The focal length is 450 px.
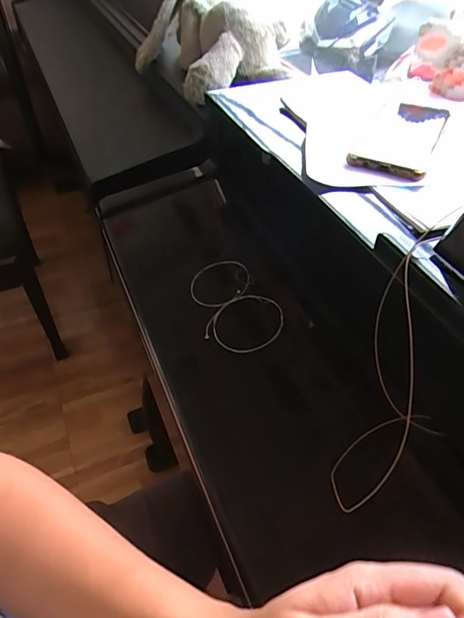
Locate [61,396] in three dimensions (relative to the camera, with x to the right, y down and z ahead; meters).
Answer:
(-0.508, 0.260, 1.350)

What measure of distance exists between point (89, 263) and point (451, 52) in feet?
4.327

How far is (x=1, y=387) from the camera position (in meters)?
1.424

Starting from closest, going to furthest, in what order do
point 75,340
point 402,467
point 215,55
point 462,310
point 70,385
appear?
point 462,310, point 402,467, point 215,55, point 70,385, point 75,340

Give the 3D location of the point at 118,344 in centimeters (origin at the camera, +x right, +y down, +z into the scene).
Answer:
(-36.3, 11.3, 145.4)

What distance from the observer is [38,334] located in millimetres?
1422

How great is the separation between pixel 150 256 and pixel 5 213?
592mm

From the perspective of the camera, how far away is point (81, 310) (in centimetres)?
152.5

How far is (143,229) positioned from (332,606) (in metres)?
0.586

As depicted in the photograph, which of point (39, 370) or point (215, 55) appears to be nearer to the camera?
point (215, 55)

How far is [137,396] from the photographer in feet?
4.152

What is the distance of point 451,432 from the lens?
468 mm

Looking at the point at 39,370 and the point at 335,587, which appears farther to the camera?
the point at 39,370

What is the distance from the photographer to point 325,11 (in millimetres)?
1901

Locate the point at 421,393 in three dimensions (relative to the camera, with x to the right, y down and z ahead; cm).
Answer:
(20.0, 8.9, 47.7)

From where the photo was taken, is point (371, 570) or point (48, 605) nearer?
point (371, 570)

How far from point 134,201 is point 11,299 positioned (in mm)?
979

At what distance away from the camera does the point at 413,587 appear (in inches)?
7.17

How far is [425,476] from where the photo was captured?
1.577 feet

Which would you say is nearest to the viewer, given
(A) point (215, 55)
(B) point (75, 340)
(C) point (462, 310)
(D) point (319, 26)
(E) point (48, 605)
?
(E) point (48, 605)

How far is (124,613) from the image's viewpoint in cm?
23.6

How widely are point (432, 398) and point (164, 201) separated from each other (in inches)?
16.89

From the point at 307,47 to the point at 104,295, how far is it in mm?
1518
